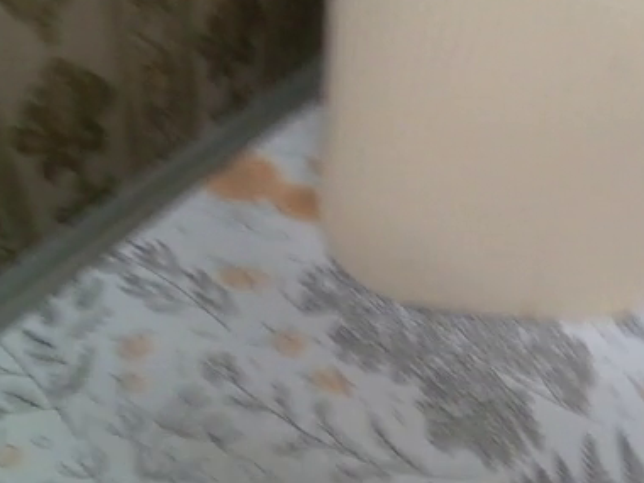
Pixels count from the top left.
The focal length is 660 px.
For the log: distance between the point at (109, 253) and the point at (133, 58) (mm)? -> About 127 mm.
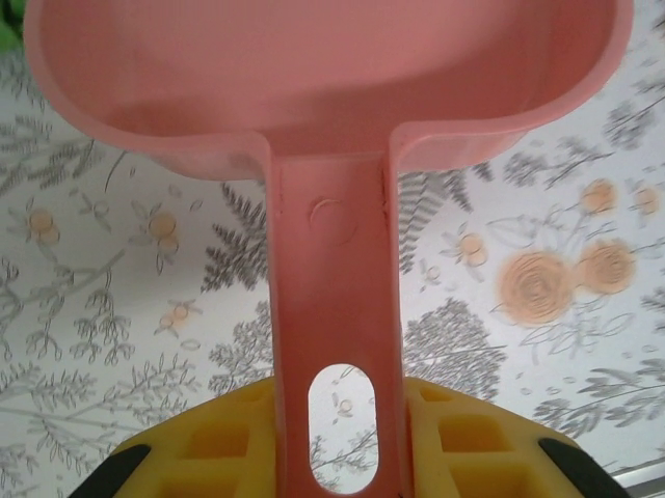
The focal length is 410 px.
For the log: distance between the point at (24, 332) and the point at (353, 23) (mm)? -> About 208 mm.
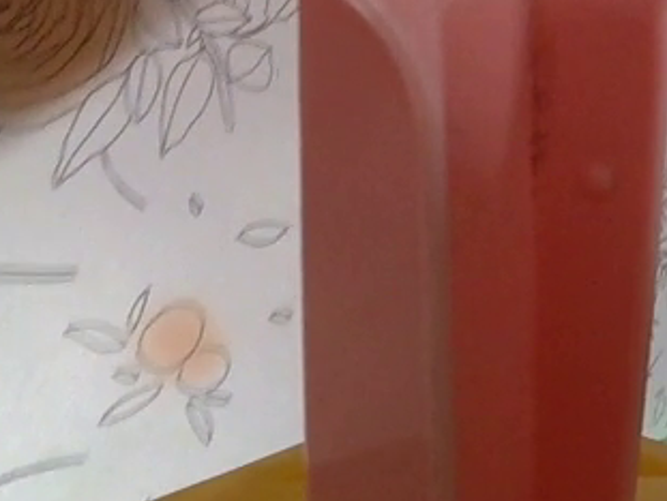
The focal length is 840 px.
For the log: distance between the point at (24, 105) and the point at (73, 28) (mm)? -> About 14 mm.
